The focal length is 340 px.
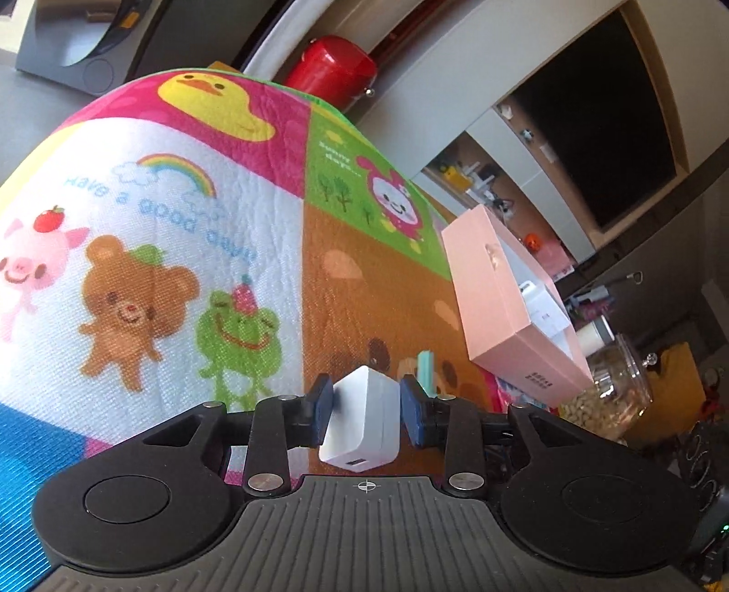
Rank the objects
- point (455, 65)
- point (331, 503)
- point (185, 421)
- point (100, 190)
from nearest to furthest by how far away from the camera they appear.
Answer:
point (331, 503)
point (185, 421)
point (100, 190)
point (455, 65)

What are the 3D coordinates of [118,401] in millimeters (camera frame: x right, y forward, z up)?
(-91, 97, -37)

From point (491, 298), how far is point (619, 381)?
60.4 centimetres

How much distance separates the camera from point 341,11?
939 mm

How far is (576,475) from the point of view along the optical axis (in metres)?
0.054

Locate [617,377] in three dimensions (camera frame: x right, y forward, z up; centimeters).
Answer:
(59.5, 62.9, -18.4)

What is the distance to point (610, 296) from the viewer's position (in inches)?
122.57

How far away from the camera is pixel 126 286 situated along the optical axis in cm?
12.1

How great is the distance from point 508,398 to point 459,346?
0.080m

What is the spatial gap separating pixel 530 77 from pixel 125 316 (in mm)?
1992

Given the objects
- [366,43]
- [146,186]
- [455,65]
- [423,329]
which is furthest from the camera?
[455,65]

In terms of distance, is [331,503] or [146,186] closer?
[331,503]

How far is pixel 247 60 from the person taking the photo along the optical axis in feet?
2.730

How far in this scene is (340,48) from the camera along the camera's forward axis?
0.884m

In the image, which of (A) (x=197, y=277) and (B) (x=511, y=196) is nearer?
(A) (x=197, y=277)

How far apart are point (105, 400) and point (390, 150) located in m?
1.755

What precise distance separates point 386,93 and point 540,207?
1303 mm

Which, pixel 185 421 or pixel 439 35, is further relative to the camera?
pixel 439 35

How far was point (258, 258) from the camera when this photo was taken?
0.193 metres

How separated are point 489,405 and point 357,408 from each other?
19.4 centimetres

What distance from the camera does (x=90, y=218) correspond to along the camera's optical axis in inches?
4.76

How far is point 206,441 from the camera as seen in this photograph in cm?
7.0

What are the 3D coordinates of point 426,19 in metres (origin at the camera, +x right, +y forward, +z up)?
(0.305, 1.260, 1.404)
